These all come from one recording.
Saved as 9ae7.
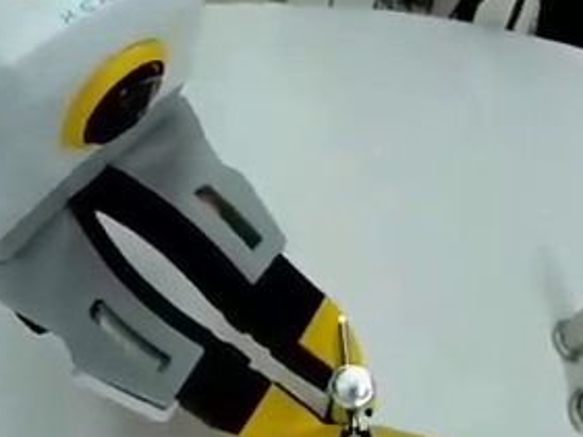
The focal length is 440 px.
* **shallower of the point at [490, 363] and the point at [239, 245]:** point at [239, 245]
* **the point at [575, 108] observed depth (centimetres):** 34
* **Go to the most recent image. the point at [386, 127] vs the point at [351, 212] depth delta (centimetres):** 5
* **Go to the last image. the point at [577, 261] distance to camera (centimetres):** 23
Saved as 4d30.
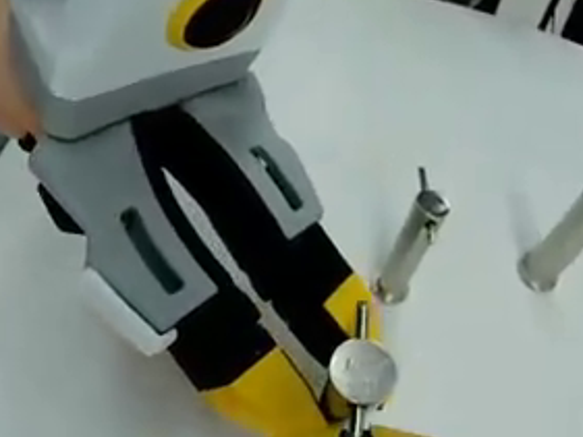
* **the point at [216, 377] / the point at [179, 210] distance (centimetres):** 5
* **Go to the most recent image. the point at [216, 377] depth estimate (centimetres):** 11
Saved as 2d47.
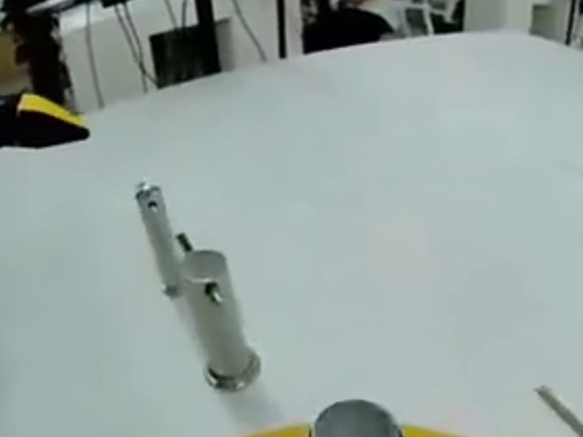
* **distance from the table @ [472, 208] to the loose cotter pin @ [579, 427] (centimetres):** 17
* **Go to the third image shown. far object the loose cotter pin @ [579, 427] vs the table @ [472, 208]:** table
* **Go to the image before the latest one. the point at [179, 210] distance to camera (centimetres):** 13
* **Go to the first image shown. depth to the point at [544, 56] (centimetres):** 41
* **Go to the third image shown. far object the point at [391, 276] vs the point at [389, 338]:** point at [391, 276]
